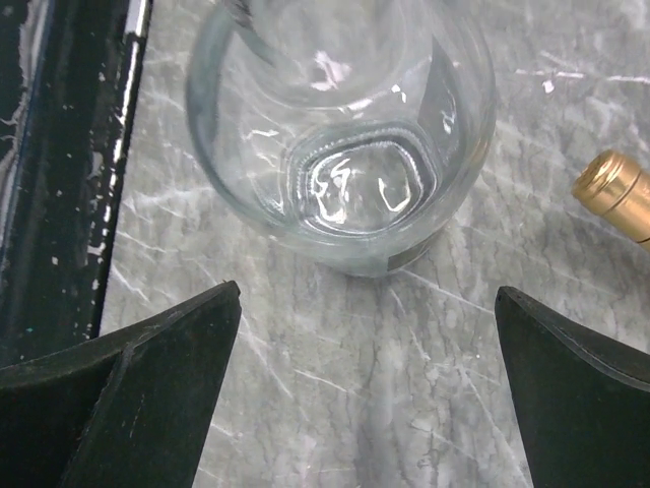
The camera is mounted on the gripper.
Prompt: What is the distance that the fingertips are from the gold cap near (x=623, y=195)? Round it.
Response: 13 centimeters.

